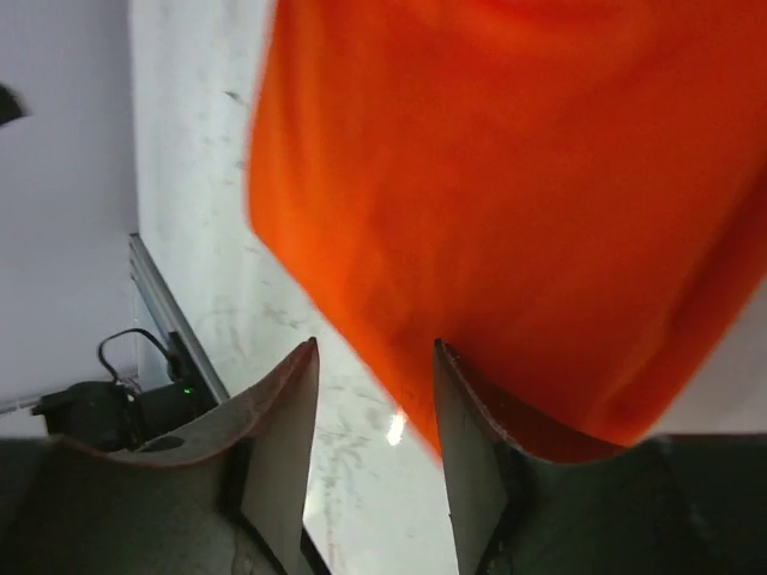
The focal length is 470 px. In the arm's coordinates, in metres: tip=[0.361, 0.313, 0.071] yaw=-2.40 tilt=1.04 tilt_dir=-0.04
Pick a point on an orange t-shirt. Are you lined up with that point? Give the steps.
Orange t-shirt: pixel (515, 180)
Spot straight below the gripper: (441, 334)
Error right in the image ≈ 0.024 m
Error up in the image ≈ 0.053 m
Image right, in the arm's axes = (cos(yaw), sin(yaw)) = (cos(-2.40), sin(-2.40)) = (-0.737, -0.675)
Image up, in the arm's axes = (-sin(yaw), cos(yaw)) = (0.675, -0.737)
Move = error right × image right + error up × image up = 0.024 × (-0.737, -0.675) + 0.053 × (0.675, -0.737) = (0.018, -0.055) m
Target = tip + move = (0.361, 0.313) + (0.018, -0.055) = (0.379, 0.258) m
Length of the move = √(0.018² + (-0.055)²) = 0.058 m
Lined up (within 0.02 m)? 0.058 ≥ 0.02, so no
